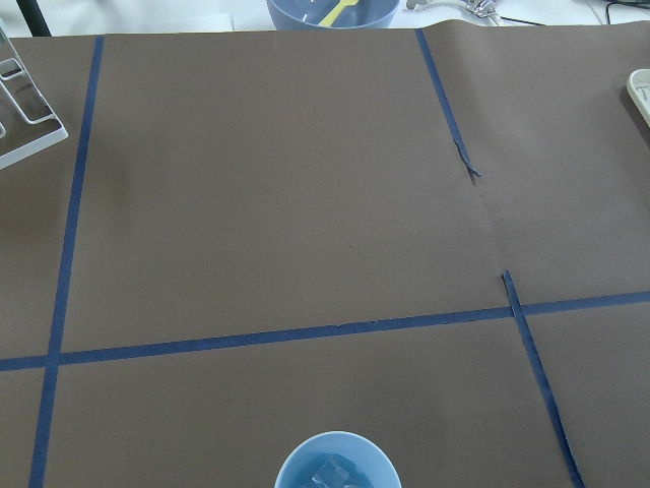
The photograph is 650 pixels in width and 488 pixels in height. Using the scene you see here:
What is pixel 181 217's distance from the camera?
0.46 m

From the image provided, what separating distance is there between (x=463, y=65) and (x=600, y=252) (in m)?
0.28

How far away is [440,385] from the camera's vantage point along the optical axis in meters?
0.40

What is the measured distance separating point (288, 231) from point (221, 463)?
0.21 m

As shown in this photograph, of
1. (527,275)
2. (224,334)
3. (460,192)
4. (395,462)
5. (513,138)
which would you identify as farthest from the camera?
(513,138)

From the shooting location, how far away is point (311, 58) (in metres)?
0.58

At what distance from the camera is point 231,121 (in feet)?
1.71

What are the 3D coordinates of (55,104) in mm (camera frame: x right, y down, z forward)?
(-294, -155, 512)

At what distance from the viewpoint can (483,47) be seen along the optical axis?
0.61 meters

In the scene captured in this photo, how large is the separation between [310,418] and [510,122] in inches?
15.84

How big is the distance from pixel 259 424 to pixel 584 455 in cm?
26.1

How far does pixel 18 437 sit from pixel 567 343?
457 mm

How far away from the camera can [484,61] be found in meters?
0.60

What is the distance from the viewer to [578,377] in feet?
1.34

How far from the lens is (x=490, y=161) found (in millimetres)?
521

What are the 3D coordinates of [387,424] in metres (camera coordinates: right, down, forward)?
(0.049, 0.142, 0.378)

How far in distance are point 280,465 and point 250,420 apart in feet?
0.13

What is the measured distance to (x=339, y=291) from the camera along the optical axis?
43.1cm

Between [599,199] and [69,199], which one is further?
[599,199]

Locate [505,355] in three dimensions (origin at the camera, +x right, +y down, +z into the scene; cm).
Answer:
(15.7, 9.5, 41.3)

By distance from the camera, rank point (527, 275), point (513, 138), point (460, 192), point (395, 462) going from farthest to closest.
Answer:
1. point (513, 138)
2. point (460, 192)
3. point (527, 275)
4. point (395, 462)

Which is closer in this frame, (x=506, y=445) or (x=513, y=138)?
(x=506, y=445)

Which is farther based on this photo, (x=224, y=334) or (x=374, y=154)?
(x=374, y=154)
